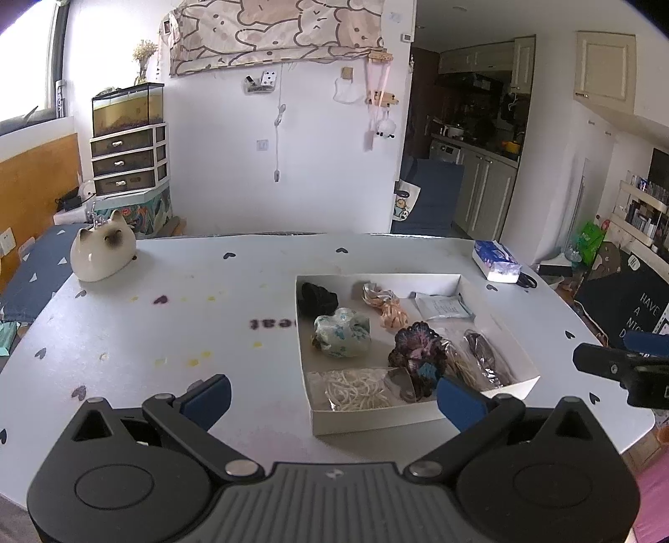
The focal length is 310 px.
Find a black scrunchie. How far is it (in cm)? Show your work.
Position in the image: (318, 298)
Opposite edges: (296, 301), (338, 301)
Apparent span = 338 - 296 = 42 px
Physical span ≈ 6.8 cm
Depth = focal length × physical span / apparent span = 310 × 6.8 / 42 = 50.2 cm
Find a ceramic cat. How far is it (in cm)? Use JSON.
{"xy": [103, 251], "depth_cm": 52.9}
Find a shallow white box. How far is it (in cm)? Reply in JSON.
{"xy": [376, 279], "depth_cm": 54.4}
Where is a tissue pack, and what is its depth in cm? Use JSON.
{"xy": [496, 259], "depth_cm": 63.4}
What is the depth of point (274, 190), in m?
1.443
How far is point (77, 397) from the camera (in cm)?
31.8
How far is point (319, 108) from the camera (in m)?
1.226
